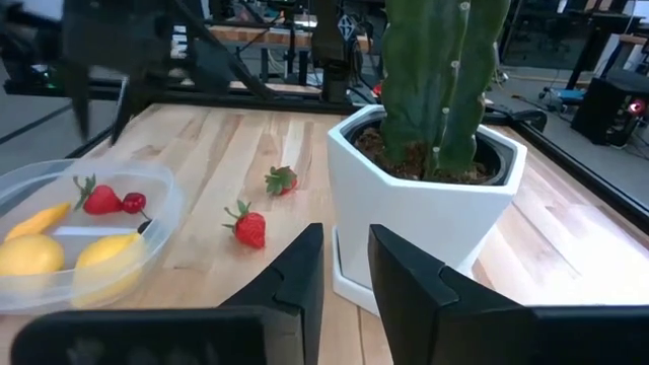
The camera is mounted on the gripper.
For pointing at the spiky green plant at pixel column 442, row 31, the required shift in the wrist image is up.
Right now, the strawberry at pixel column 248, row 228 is 0.227 meters from the gripper tips.
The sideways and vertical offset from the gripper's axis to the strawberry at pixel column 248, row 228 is 0.082 meters to the left and 0.097 meters down.
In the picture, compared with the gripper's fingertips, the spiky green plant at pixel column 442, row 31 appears higher.
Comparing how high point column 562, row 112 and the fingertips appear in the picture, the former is higher.
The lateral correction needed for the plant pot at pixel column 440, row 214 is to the right.
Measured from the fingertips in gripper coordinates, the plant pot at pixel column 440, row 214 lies 0.060 meters to the right, 0.032 meters down and 0.084 meters forward.
